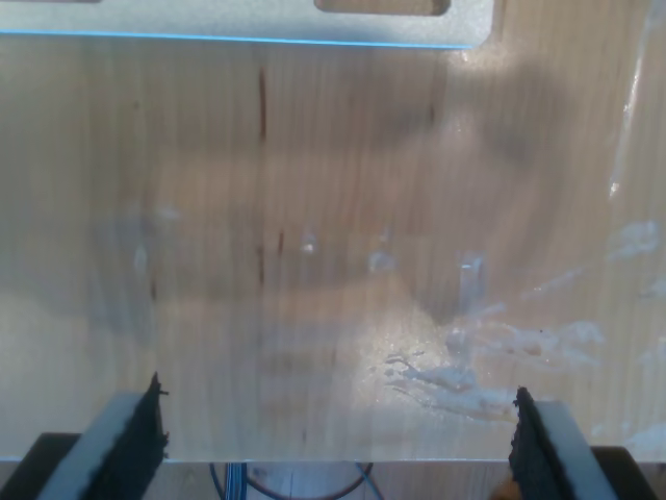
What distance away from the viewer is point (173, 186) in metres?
0.16

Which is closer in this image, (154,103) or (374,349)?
(154,103)

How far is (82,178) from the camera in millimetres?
156

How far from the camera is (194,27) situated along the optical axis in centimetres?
14.5

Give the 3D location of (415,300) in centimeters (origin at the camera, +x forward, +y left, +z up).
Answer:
(17.1, -2.0, -1.4)

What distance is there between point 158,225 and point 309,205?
0.04m

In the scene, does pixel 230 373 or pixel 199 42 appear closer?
pixel 199 42

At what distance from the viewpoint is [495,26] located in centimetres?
15.3

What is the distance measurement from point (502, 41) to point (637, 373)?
0.10 metres

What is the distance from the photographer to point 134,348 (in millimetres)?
168

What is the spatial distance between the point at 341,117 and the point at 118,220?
0.06 meters

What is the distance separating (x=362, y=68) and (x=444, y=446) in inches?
4.24

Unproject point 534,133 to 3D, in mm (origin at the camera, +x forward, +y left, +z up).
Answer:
(162, -49, 29)

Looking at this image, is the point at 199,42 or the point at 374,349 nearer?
the point at 199,42

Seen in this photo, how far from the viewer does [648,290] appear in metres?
0.18

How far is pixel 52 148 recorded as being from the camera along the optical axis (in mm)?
153

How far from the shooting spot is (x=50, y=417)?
0.562ft

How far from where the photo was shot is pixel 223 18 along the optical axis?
0.14 m

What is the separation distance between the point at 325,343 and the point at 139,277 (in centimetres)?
5.2

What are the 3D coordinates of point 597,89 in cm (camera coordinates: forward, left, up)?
(16.0, -6.4, 4.0)

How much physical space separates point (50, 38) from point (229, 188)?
0.172 feet
